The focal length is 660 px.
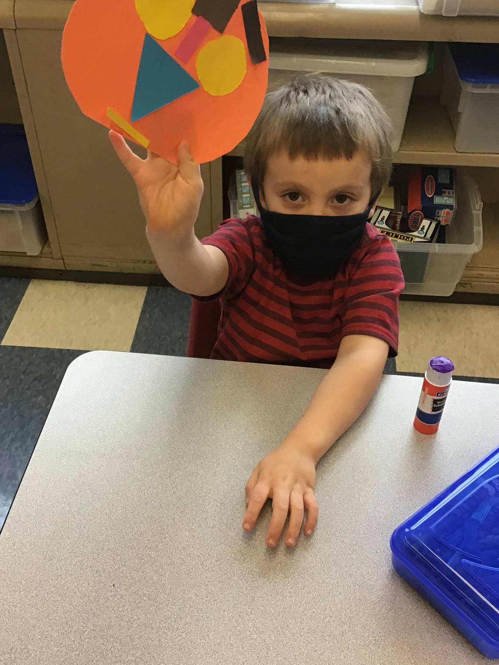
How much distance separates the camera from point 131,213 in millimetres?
1658

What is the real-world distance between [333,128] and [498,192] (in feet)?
4.26

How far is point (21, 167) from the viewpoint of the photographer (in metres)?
1.73

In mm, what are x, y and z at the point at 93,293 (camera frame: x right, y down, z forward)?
(-434, -108, 1807)

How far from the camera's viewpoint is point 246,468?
65 centimetres

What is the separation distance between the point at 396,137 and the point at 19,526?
1.18 metres

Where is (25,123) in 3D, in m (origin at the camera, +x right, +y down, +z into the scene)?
(-0.52, -0.49, 1.50)

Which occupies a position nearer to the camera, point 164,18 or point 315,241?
point 164,18

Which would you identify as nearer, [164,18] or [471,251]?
[164,18]

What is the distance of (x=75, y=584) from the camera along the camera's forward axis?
1.83 feet

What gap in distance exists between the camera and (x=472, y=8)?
49.8 inches

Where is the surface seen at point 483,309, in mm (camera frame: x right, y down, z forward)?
(630, -64, 1791)

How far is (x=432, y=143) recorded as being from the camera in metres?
1.51

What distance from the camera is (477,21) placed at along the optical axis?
4.17 ft

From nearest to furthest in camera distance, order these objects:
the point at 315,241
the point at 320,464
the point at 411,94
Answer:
the point at 320,464, the point at 315,241, the point at 411,94

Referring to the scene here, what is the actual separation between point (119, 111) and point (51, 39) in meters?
0.92

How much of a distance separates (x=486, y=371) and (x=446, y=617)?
1.15 meters

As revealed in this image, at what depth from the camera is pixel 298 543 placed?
1.96ft

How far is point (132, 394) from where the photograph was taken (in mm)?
719

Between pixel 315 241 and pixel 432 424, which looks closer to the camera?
pixel 432 424

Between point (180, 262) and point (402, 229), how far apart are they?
1.02 metres

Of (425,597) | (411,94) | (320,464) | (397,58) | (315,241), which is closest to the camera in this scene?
(425,597)

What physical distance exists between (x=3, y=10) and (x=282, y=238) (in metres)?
0.93
